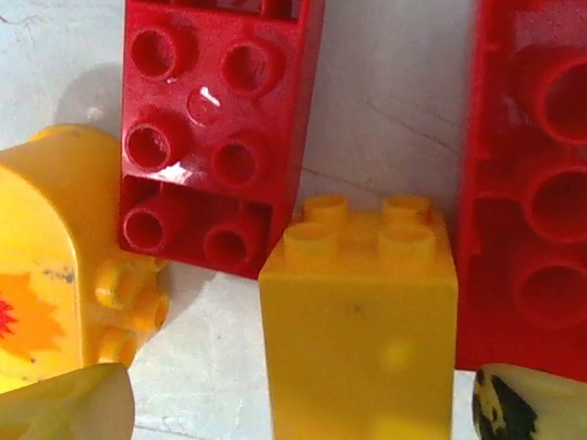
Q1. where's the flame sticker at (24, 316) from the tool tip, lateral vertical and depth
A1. left by 2.1 inches; up by 0.4 inches; forward by 0.3 inches

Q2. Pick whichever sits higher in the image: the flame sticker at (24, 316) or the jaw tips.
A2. the flame sticker at (24, 316)

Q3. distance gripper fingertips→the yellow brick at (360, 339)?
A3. around 0.7 inches

